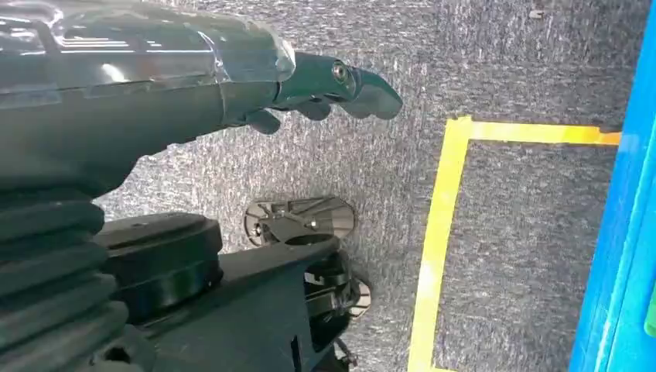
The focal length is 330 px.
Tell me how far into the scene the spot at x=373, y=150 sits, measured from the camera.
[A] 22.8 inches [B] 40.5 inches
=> [A]
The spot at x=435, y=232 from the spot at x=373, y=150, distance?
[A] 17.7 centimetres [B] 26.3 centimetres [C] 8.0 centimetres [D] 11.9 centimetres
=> [A]
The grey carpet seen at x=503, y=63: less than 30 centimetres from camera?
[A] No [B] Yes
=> [A]
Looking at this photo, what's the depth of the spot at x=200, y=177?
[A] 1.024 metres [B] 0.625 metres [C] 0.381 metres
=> [B]
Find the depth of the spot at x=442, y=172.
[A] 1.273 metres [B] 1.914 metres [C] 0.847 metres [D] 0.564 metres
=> [D]
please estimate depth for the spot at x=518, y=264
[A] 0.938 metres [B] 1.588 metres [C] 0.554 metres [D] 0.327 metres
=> [C]
